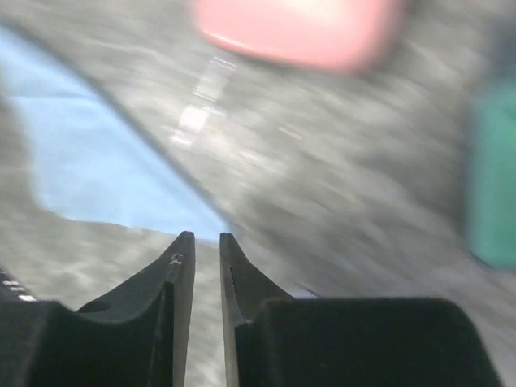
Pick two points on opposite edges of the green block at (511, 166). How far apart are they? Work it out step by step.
Real size ~ 6.4 cm
Opposite edges: (511, 82), (511, 267)
Size in the image = 267 - 82 = 185 px
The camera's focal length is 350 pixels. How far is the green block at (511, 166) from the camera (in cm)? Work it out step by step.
Depth = focal length * real size / size in the image = 350 * 6.4 / 185 = 12.1 cm
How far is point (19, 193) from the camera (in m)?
0.237
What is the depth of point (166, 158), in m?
0.186
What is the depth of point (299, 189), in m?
0.164
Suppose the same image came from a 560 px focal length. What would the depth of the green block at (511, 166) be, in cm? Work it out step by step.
Depth = focal length * real size / size in the image = 560 * 6.4 / 185 = 19.4 cm
